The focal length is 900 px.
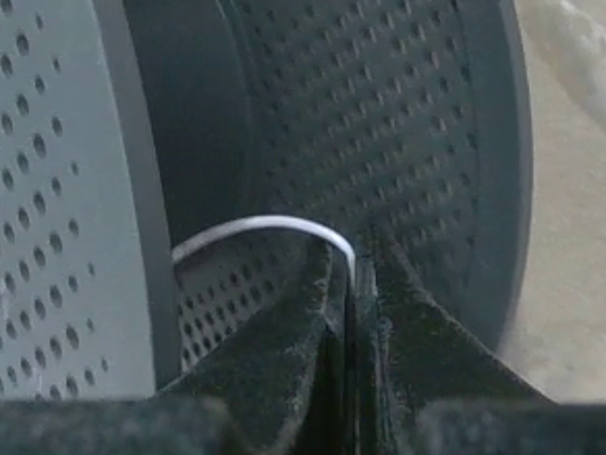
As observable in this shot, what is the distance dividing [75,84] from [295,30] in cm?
7.0

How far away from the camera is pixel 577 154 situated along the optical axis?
193 millimetres

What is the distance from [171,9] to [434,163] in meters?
0.061

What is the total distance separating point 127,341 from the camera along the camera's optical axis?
0.330 feet

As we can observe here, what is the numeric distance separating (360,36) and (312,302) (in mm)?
57

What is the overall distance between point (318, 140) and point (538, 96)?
6.2cm

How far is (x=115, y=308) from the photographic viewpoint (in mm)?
101

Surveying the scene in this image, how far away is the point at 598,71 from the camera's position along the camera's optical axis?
190mm

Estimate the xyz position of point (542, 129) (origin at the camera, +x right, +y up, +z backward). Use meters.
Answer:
(0.053, 0.022, -0.196)

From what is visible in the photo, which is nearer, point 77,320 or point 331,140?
point 77,320

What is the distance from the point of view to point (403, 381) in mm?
84

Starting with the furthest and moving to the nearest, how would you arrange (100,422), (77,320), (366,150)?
(366,150)
(77,320)
(100,422)

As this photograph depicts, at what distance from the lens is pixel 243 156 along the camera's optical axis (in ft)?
0.573

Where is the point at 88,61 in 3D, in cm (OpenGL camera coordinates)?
(-2.2, 1.7, -9.2)

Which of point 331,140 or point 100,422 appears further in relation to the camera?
point 331,140

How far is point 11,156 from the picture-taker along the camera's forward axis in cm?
11.0

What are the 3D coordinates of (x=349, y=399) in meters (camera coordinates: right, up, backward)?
(0.004, -0.015, -0.080)

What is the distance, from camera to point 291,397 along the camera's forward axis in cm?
8.0

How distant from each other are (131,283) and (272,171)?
7.8 centimetres

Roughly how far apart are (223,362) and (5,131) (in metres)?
0.042

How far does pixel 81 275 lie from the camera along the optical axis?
4.12 inches

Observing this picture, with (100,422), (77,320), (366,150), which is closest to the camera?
(100,422)
